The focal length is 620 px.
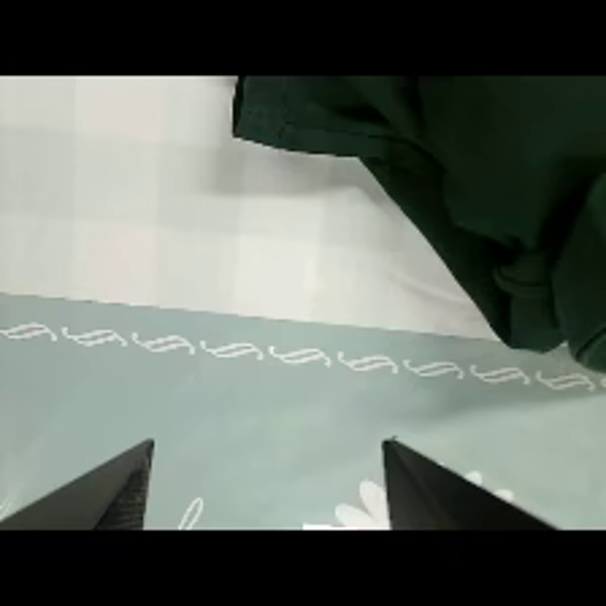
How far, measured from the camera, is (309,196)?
31.4 cm

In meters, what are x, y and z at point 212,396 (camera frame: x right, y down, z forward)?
(-0.028, 0.033, 0.348)

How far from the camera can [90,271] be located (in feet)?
1.057

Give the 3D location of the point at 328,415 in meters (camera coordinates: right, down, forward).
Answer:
(0.037, 0.045, 0.354)

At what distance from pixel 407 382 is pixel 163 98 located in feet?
0.648

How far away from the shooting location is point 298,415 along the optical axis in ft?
1.159

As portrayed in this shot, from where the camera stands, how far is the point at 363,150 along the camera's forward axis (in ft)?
0.941

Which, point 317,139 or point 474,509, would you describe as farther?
point 317,139

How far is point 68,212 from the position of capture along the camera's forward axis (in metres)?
0.312

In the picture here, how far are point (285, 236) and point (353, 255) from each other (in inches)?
1.46

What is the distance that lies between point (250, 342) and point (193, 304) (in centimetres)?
3.7

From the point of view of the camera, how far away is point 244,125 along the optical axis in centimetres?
27.7

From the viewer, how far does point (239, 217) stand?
0.316 metres

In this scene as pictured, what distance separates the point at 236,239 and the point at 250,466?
0.133 meters

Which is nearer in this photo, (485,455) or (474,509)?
(474,509)

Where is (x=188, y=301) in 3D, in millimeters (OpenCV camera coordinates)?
(-40, -19, 330)

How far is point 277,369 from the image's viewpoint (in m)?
0.344

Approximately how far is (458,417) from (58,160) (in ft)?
0.844

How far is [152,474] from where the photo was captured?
1.181ft

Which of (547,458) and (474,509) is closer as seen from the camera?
(474,509)

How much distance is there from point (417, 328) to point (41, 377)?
20.8 cm
